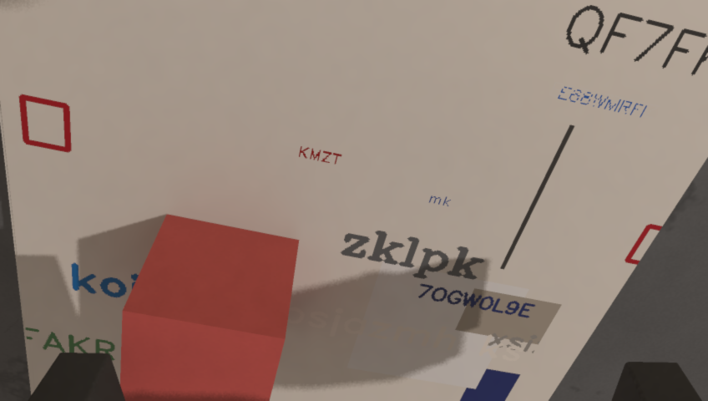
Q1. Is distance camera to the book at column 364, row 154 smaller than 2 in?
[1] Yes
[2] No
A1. 2

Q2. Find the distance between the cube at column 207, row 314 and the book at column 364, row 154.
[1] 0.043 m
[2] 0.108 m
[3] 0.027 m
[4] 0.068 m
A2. 1

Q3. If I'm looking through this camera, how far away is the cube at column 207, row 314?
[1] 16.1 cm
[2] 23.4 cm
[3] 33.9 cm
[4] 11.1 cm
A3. 4

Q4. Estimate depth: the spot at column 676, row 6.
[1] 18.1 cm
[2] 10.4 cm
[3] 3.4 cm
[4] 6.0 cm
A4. 2

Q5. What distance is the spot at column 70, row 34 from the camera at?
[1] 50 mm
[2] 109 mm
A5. 2

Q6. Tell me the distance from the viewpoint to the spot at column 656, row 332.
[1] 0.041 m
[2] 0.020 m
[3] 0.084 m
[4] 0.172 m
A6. 4

